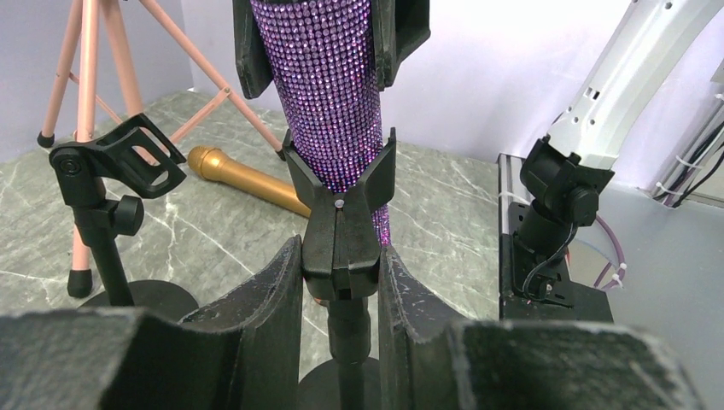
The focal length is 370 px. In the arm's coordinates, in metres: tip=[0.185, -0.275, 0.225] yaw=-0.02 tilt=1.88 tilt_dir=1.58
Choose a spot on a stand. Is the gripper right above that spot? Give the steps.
Stand: pixel (107, 157)
Going straight down, the gripper lands at: (346, 250)
Gap right in the picture: about -0.152 m
Gap up in the picture: about 0.091 m
Picture right, in the arm's axes = (cos(yaw), sin(yaw)) = (cos(-0.02), sin(-0.02)) = (1.000, -0.020)
Picture up, in the arm's axes = (-sin(yaw), cos(yaw)) = (0.020, 1.000)
Move = gap right * picture right + gap up * picture up = -0.152 * (1.000, -0.020) + 0.091 * (0.020, 1.000) = (-0.150, 0.094) m
Goal = tip + move = (0.185, -0.275) + (-0.150, 0.094) = (0.035, -0.181) m
Length of the move = sqrt((-0.150)^2 + 0.094^2) = 0.177 m
Lined up (within 0.02 m)? 0.177 >= 0.02, so no
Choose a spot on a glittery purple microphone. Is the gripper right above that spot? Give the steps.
Glittery purple microphone: pixel (315, 32)
Going straight down, the gripper lands at: (346, 250)
Gap right in the picture: about -0.015 m
Gap up in the picture: about 0.011 m
Picture right, in the arm's axes = (cos(yaw), sin(yaw)) = (cos(-0.02), sin(-0.02)) = (1.000, -0.020)
Picture up, in the arm's axes = (-sin(yaw), cos(yaw)) = (0.020, 1.000)
Move = gap right * picture right + gap up * picture up = -0.015 * (1.000, -0.020) + 0.011 * (0.020, 1.000) = (-0.015, 0.011) m
Goal = tip + move = (0.185, -0.275) + (-0.015, 0.011) = (0.170, -0.264) m
Length of the move = sqrt((-0.015)^2 + 0.011^2) = 0.019 m
Lined up (within 0.02 m)? 0.019 < 0.02, so yes
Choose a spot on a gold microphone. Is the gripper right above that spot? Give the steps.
Gold microphone: pixel (212, 164)
Going straight down, the gripper lands at: (346, 250)
Gap right in the picture: about -0.194 m
Gap up in the picture: about 0.353 m
Picture right, in the arm's axes = (cos(yaw), sin(yaw)) = (cos(-0.02), sin(-0.02)) = (1.000, -0.020)
Picture up, in the arm's axes = (-sin(yaw), cos(yaw)) = (0.020, 1.000)
Move = gap right * picture right + gap up * picture up = -0.194 * (1.000, -0.020) + 0.353 * (0.020, 1.000) = (-0.187, 0.357) m
Goal = tip + move = (0.185, -0.275) + (-0.187, 0.357) = (-0.002, 0.082) m
Length of the move = sqrt((-0.187)^2 + 0.357^2) = 0.403 m
Lined up (within 0.02 m)? 0.403 >= 0.02, so no
